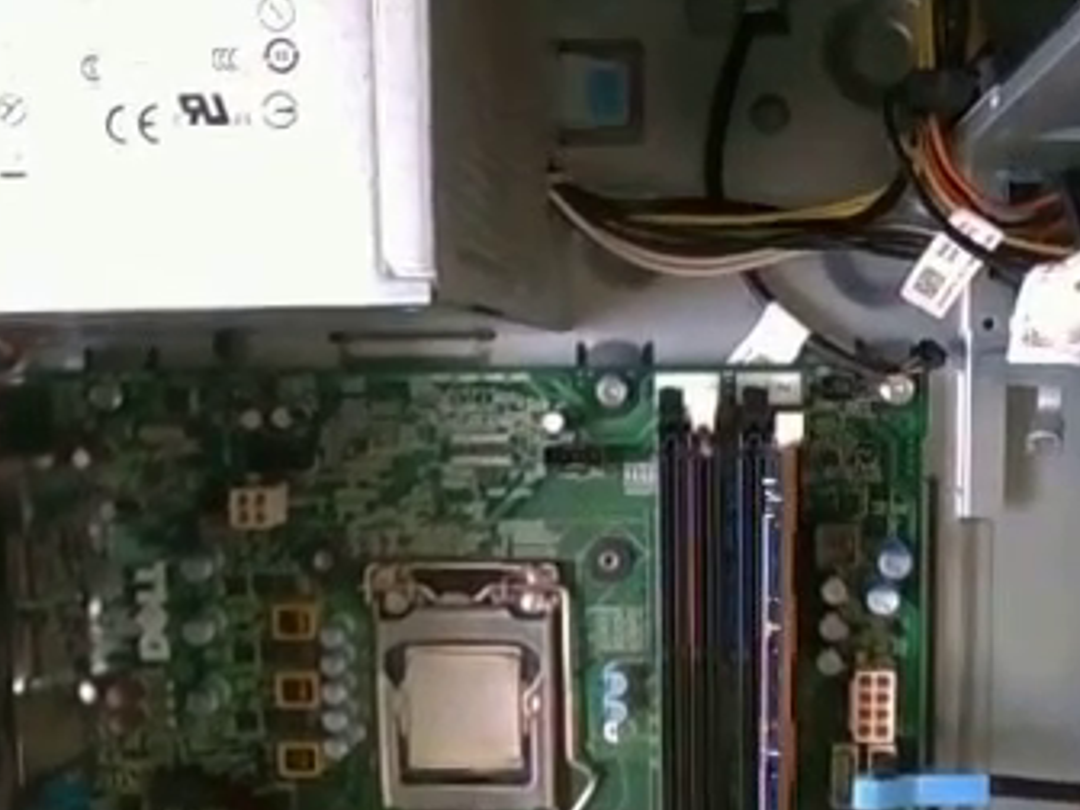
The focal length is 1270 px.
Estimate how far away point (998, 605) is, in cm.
34.3
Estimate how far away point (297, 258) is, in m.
0.18
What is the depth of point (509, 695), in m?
0.33
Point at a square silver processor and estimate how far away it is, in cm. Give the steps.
Location: (470, 631)
Endpoints: (377, 689), (570, 689)
Apparent span = 570 − 377 = 193 px
Actual span ≈ 5.0 cm
Distance from the camera = focal length × actual span / apparent span = 1270 × 5.0 / 193 = 32.9 cm
